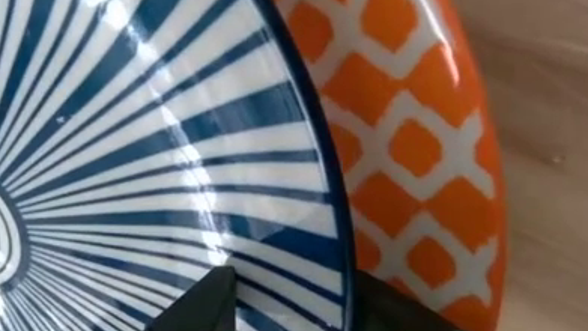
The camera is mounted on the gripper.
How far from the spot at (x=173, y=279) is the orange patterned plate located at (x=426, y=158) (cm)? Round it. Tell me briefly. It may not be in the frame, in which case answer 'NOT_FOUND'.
Somewhere around 6 centimetres.
